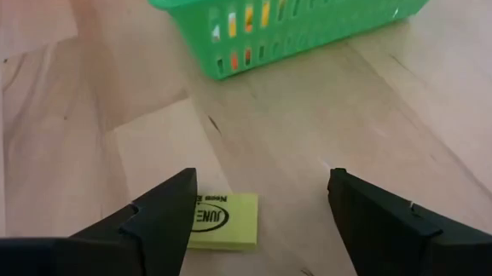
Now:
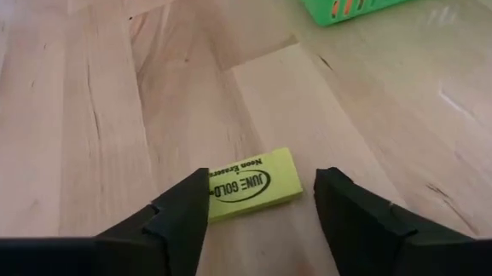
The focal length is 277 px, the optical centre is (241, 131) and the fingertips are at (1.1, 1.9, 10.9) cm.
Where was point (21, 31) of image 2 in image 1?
out of view
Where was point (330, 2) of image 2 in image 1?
[213, 61]
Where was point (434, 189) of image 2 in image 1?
[307, 273]
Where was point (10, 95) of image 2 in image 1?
out of view
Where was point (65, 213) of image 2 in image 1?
out of view
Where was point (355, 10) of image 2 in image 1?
[243, 65]
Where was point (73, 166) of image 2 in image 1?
out of view
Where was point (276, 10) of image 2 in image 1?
[170, 59]
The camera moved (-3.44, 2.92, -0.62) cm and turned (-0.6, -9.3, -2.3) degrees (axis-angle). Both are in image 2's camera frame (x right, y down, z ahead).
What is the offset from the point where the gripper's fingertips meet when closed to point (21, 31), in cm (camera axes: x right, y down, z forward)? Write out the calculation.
Match in image 1: out of view, so can't triangulate
Estimated depth ≈ 20.5 cm
Right of the camera ≈ -16.5 cm
Down from the camera ≈ -7.5 cm
Offset = (right, down, depth) − fingertips = (-16.5, -7.5, 20.5) − (1.1, 1.9, 10.9) = (-17.6, -9.4, 9.6) cm
Between the fingers? no
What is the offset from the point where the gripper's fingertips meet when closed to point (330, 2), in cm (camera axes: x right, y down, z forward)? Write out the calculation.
Match in image 1: (213, 61)
Lens distortion: small
Corrected for the turn = (213, 61) rotated by (0.6, 9.3, 2.3) degrees = (261, 58)
Disparity in x = 261 − 330 = -69 px
Pixels from centre = 261 − 241 = 20 px
Depth = (focal length × move right − pixels from centre × move ahead) / disparity = (277 × (-3.44) − 20 × (-0.62)) / (-69) = (-952.88 − (-12.4)) / (-69) = -940.48 / (-69) = 13.6 cm
Right of the camera = (x − centre x) × depth / focal length = (330 − 241) × 13.6 / 277 = 4.4 cm
Down from the camera = (y − centre y) × depth / focal length = (2 − 131) × 13.6 / 277 = -6.3 cm
Offset = (right, down, depth) − fingertips = (4.4, -6.3, 13.6) − (1.1, 1.9, 10.9) = (3.3, -8.2, 2.7) cm
Between the fingers? no
